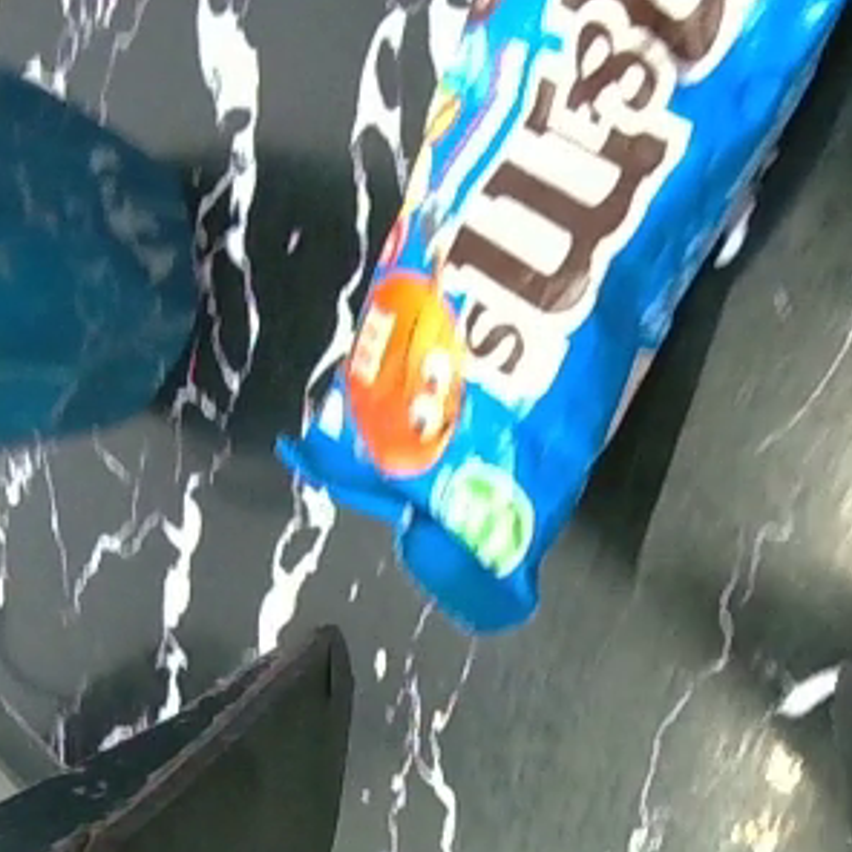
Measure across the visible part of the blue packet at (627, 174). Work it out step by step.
Real size ≈ 4.9 cm
Edge pixels: (450, 70), (726, 232)
Size in the image = sqrt((726 - 450)^2 + (232 - 70)^2) = 320 px
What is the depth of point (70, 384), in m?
0.219
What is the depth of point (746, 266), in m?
0.168
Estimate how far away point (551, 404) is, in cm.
16.0
